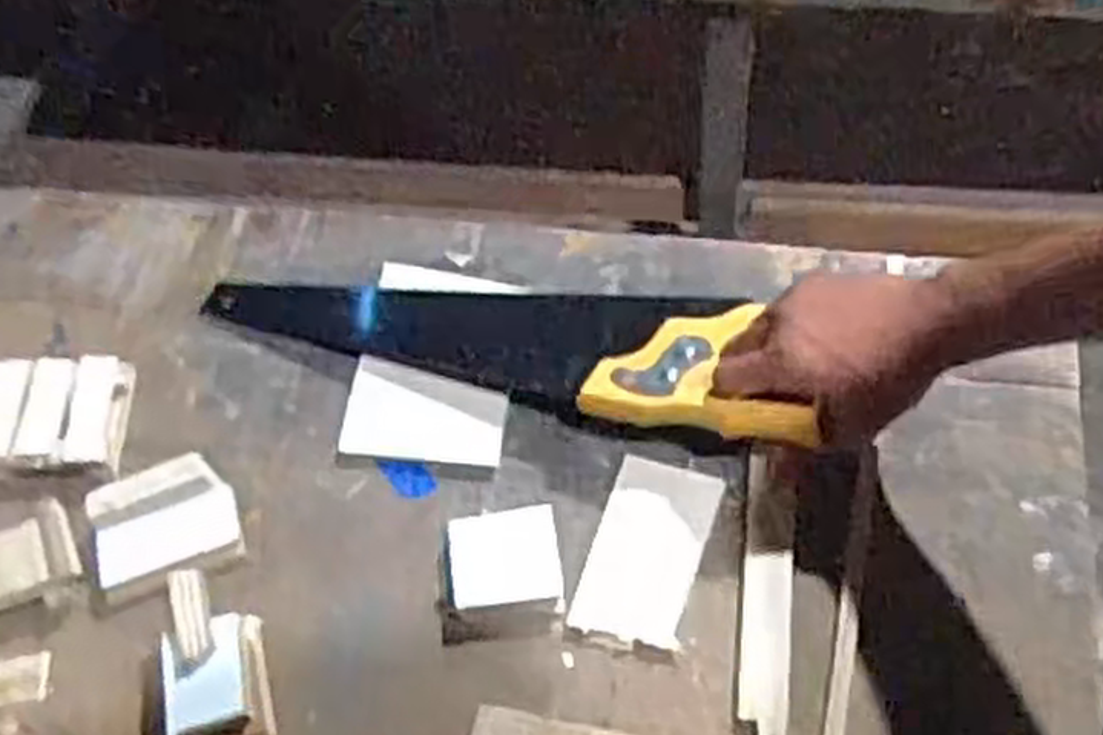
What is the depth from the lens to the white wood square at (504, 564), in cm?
69.9
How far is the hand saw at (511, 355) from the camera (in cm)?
75.6
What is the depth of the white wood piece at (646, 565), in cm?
70.1
